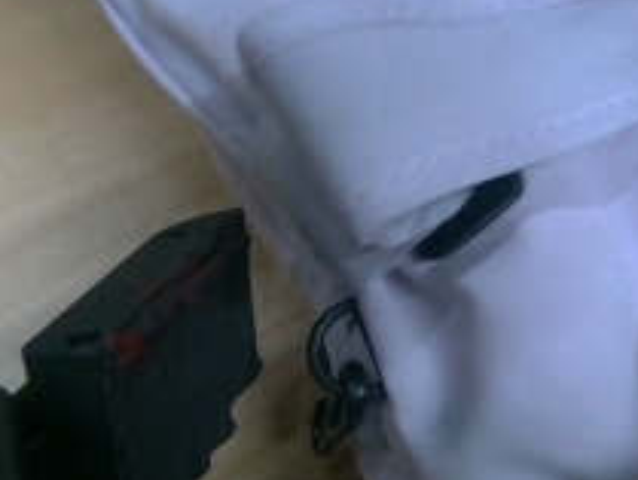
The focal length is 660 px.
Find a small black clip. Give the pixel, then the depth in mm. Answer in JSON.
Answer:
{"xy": [343, 380], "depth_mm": 89}

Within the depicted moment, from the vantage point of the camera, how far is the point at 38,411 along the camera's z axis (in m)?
0.069

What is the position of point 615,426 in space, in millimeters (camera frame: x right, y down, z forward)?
(36, 23, 76)

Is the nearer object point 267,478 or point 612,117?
point 612,117

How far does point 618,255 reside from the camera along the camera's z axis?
0.082 meters

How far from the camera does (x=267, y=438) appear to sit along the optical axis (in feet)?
0.390

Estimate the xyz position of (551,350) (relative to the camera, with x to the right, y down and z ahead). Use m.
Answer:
(0.028, 0.014, 0.078)

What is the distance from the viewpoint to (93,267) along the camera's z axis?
0.128m

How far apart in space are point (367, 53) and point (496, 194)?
1.09 inches

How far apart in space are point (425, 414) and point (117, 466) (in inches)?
1.33

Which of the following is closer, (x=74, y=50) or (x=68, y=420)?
(x=68, y=420)

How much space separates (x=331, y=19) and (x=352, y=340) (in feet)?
0.139

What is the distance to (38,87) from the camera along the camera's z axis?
0.459ft

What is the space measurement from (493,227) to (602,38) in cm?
3.5

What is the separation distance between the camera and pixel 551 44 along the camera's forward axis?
0.090 metres

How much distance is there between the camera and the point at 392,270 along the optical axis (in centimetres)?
8.3

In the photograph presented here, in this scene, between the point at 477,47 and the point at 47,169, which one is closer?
the point at 477,47

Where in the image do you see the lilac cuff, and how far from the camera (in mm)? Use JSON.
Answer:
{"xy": [566, 368], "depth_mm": 77}

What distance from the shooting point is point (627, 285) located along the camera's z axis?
0.081 meters
